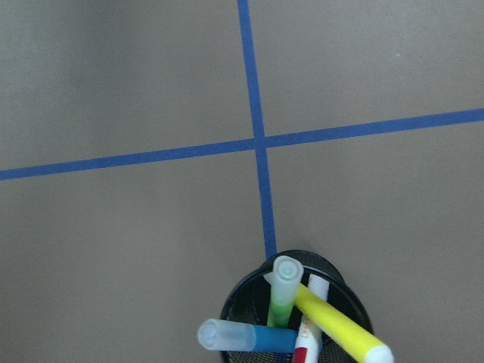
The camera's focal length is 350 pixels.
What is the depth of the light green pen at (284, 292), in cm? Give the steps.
Real size ≈ 1.4 cm
Opposite edges: (271, 290), (295, 294)
Apparent size = √((295 − 271)² + (294 − 290)²) = 24 px
Distance = focal length × real size ÷ apparent size = 350 × 1.4 ÷ 24 = 20.4 cm
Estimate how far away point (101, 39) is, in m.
0.354
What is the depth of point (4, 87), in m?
0.373
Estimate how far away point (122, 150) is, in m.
0.339
